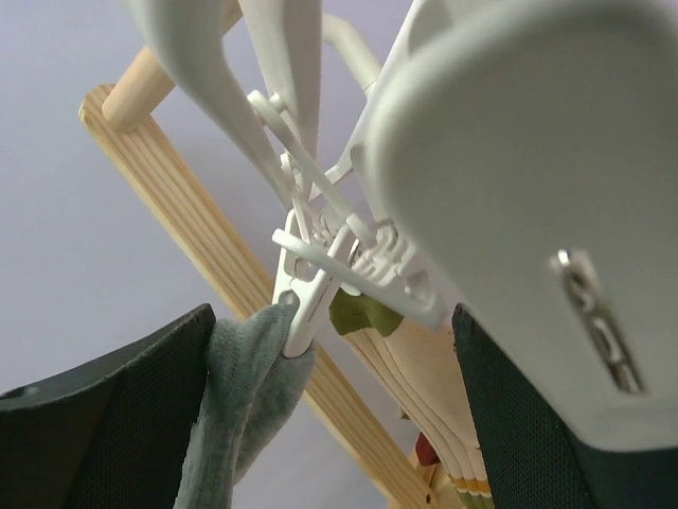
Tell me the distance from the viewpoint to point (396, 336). The camera is 9.8 inches from point (396, 336).
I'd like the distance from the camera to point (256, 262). I'd say 15.3 inches.
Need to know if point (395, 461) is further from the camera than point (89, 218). Yes
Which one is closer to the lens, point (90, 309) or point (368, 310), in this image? Point (368, 310) is closest.
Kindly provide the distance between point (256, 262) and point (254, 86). approx 7.9 inches
